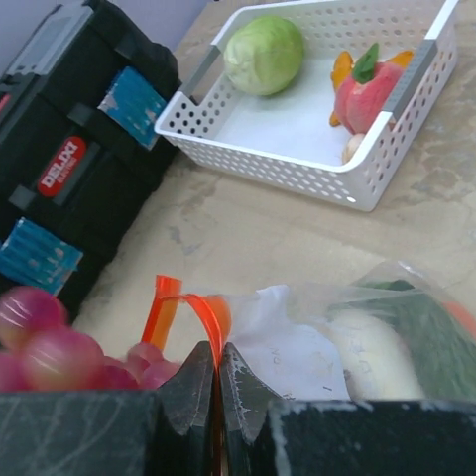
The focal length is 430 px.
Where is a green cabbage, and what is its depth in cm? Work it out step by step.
Location: (266, 49)
Edge pixels: (223, 55), (303, 55)
Size in the image = 303 - 223 = 80 px
True size ≈ 9.6 cm
Depth = focal length × true size / size in the image = 430 × 9.6 / 80 = 51.6 cm
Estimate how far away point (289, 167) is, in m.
0.409
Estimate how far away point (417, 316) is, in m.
0.320
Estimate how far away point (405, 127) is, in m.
0.390
